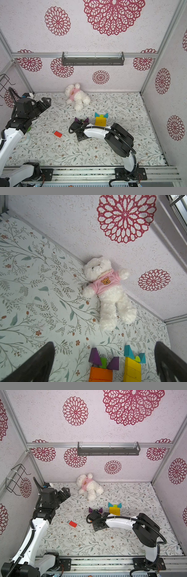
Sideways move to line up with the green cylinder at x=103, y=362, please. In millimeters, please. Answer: 10 millimetres left
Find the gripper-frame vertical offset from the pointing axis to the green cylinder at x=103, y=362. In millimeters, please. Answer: 303 millimetres down
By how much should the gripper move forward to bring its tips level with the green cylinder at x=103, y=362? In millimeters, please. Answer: 156 millimetres
